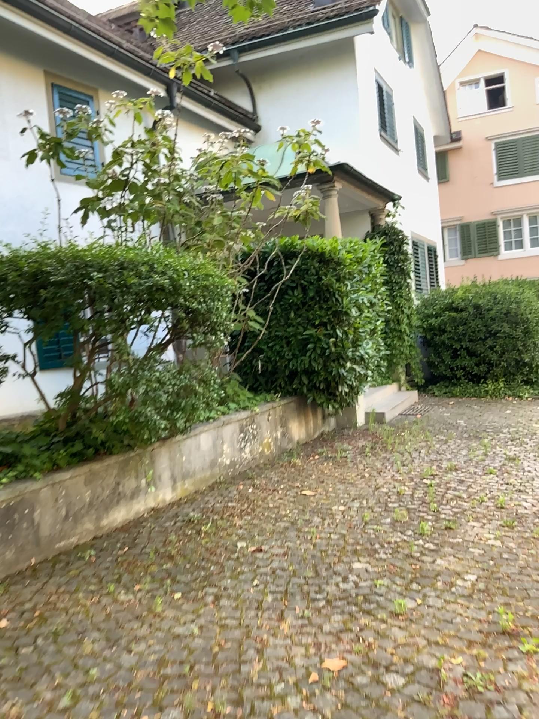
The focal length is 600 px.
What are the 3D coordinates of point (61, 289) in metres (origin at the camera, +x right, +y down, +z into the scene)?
(-1.28, -0.38, 3.71)

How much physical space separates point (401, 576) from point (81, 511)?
6.98ft

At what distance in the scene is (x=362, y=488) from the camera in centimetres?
494

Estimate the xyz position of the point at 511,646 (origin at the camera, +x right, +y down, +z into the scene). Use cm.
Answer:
(101, 122, 249)

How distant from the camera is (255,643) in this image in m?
2.57

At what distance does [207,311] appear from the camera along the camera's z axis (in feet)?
14.6

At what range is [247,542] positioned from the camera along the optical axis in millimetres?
3840

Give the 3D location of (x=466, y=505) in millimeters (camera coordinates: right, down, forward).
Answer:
(1455, 1132, 4418)

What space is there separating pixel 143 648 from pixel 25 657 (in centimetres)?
48

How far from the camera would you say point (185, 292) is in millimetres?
4152

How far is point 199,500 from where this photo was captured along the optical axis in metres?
4.78

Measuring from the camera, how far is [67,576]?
132 inches

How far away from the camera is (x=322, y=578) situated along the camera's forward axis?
325 cm

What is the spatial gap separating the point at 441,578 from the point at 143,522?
2.13 metres

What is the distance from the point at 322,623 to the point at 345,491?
2.19 meters

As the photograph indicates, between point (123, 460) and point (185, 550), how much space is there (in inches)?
39.4

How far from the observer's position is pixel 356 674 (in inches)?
91.7
